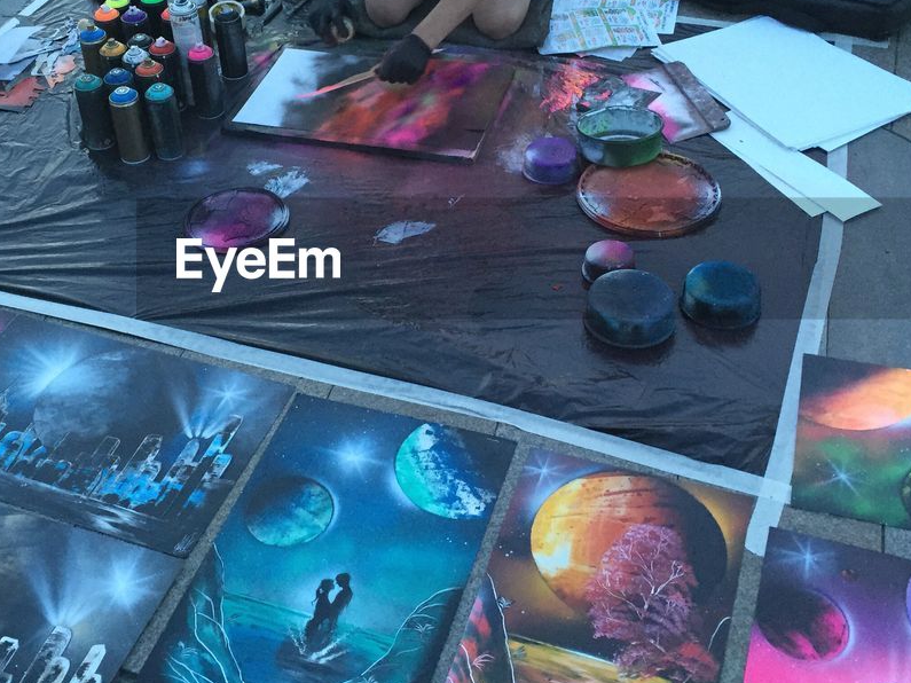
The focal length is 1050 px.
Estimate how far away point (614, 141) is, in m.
2.95
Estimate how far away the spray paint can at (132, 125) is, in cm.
308.6
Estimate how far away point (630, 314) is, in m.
2.50
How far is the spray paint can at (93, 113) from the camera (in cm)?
312.3
